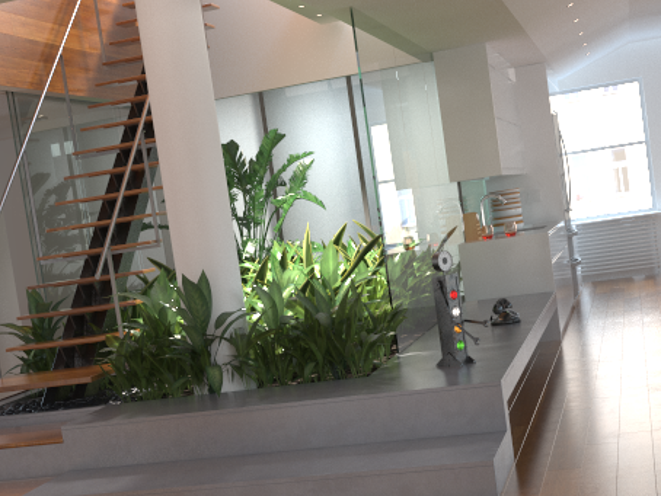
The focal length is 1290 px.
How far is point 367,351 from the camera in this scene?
638 cm

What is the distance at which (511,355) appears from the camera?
6390 mm

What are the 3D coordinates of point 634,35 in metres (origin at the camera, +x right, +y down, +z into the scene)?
(3.09, -2.16, 13.72)

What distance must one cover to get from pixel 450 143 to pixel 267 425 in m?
4.54

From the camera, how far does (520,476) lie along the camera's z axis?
536cm

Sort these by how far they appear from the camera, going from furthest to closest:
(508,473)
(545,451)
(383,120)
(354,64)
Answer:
(354,64)
(383,120)
(545,451)
(508,473)

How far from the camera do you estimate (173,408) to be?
6.17 m

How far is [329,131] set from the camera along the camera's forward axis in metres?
10.8

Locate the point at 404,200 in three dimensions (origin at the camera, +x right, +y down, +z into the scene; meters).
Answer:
(0.44, -0.29, 7.90)

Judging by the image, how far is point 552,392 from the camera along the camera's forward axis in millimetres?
7423

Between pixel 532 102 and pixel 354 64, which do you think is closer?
pixel 354 64

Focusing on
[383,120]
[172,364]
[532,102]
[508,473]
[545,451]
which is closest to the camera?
[508,473]

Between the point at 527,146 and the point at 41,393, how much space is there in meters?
6.00

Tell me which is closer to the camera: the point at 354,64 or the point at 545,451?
the point at 545,451

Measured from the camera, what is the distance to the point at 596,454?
559cm

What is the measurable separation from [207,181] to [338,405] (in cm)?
146

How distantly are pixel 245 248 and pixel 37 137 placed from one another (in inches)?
66.5

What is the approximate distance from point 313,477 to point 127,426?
3.94 feet

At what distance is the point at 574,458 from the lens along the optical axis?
5.56 meters

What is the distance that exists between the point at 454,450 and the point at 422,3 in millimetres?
3025

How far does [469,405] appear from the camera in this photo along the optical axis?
5.63 metres

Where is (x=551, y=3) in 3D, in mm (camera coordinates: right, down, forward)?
(1453, -1611, 8863)

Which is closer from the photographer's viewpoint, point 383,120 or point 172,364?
point 172,364
